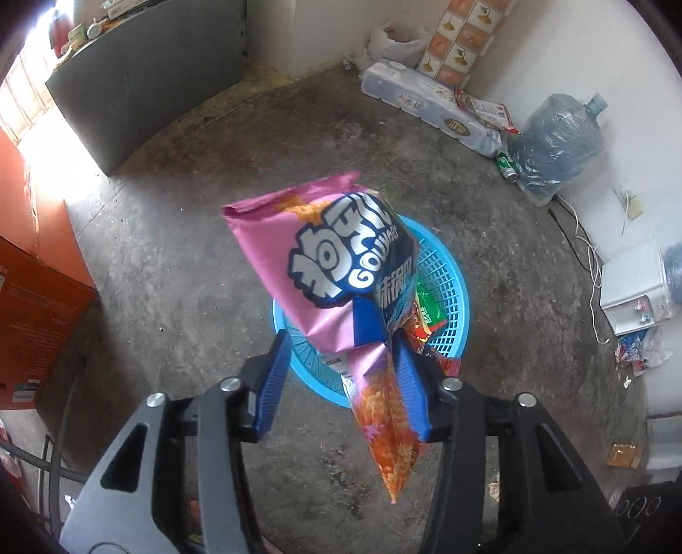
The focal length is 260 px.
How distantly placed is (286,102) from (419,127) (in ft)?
1.387

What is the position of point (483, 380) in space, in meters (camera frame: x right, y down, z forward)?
(0.332, 0.257, 0.520)

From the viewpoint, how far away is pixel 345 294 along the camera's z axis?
99mm

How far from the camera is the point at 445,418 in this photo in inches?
2.54

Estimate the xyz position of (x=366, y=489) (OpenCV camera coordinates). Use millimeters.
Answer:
(49, 455, 405)

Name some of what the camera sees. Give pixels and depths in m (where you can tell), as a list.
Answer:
- concrete floor (179,264): 0.474 m
- blue mesh basket (452,273)
- large water bottle (559,145)
- green can (507,164): 0.708 m
- white appliance (635,286)
- orange box (30,324)

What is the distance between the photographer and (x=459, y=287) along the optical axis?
1.097 ft

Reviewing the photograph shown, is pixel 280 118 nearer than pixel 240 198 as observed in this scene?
No

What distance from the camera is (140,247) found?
18.30 inches

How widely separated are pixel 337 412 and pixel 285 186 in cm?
49.6

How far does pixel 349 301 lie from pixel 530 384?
2.438 ft

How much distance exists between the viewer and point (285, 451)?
409 mm

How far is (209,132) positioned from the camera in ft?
1.907

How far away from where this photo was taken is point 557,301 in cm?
64.1

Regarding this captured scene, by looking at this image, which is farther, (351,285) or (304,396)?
(304,396)

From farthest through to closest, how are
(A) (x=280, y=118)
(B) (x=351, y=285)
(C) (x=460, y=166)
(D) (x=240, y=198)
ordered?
1. (C) (x=460, y=166)
2. (A) (x=280, y=118)
3. (D) (x=240, y=198)
4. (B) (x=351, y=285)

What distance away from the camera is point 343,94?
2.336 feet

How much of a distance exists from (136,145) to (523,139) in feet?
4.042
